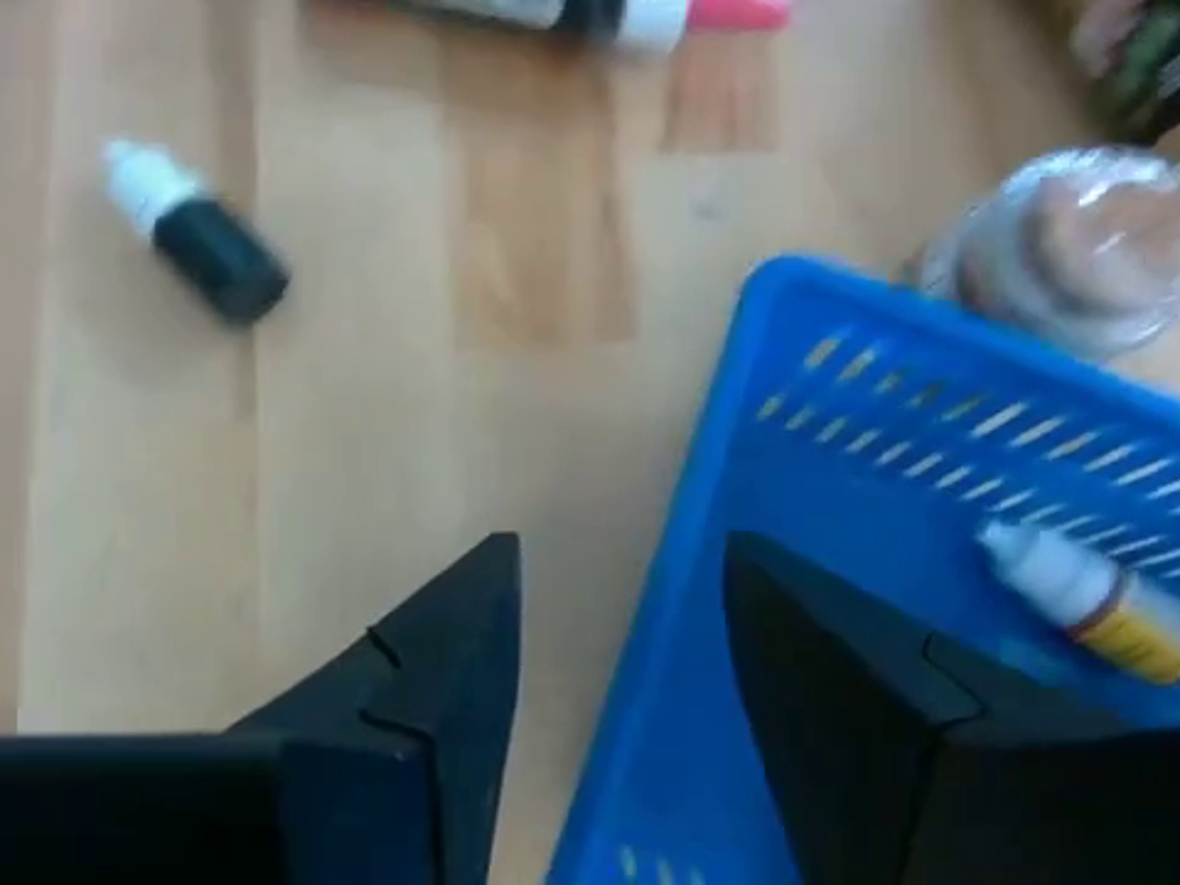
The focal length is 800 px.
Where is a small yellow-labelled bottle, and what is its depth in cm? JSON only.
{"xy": [1092, 603], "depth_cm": 16.4}
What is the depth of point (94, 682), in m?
0.158
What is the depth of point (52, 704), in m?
0.156
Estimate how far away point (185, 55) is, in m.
0.192
